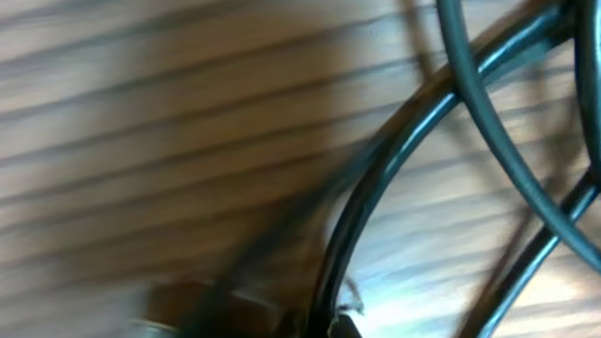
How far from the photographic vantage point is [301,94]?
0.087 meters

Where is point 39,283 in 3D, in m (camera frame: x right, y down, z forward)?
(-0.054, 0.024, 0.095)

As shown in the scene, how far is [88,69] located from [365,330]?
8.0 cm

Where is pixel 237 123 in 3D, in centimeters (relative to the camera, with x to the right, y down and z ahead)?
(-1.2, -0.9, 8.8)

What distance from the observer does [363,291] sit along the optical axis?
0.101 meters

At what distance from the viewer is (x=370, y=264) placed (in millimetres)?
99

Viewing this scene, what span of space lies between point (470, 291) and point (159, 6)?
0.090m

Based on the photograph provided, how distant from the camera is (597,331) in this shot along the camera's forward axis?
10.8 cm

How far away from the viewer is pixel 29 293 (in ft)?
0.315

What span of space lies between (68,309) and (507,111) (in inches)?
4.02

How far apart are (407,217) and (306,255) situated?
2.3cm

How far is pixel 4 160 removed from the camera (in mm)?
88

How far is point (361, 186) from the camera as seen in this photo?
0.299 ft

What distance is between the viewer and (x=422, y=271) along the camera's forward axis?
0.100m

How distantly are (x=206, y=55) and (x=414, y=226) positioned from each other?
0.056 metres

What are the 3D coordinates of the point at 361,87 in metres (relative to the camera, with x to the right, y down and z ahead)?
(0.012, -0.016, 0.088)

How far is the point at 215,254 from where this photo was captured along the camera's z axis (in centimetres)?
9.6

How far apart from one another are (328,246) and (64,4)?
67 mm
